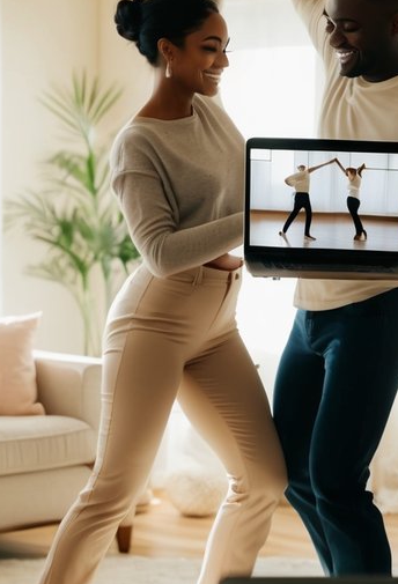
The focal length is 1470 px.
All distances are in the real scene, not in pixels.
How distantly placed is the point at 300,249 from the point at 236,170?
2.21 feet

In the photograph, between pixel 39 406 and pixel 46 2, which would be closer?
pixel 39 406

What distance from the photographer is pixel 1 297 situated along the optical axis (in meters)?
6.70

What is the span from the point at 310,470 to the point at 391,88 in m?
0.74

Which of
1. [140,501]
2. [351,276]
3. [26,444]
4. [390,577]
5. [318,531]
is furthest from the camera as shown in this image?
[140,501]

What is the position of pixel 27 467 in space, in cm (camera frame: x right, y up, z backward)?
(-59, -60, -504)

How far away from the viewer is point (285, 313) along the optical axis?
6465 mm

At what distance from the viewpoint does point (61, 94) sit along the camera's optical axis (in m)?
7.02

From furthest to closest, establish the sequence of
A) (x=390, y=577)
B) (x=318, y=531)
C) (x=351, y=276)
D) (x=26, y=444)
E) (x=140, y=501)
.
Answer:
(x=140, y=501) > (x=26, y=444) > (x=318, y=531) > (x=351, y=276) > (x=390, y=577)

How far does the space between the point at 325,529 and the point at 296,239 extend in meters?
0.70

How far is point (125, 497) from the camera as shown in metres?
3.11

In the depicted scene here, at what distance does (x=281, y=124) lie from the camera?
644 cm

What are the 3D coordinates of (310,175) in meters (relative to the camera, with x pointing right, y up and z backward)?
(0.18, 0.19, -2.42)

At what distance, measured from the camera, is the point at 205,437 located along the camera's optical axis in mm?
3165

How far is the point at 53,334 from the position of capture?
7051mm

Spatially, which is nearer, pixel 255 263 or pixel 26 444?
pixel 255 263

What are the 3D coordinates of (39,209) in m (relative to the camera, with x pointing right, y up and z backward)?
(-0.74, 0.38, -6.88)

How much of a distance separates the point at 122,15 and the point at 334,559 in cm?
120

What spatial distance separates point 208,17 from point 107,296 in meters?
4.03

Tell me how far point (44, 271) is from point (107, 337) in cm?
378

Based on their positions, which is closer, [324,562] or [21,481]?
[324,562]

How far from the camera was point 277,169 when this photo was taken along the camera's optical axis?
8.00 ft

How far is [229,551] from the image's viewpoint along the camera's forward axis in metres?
3.18
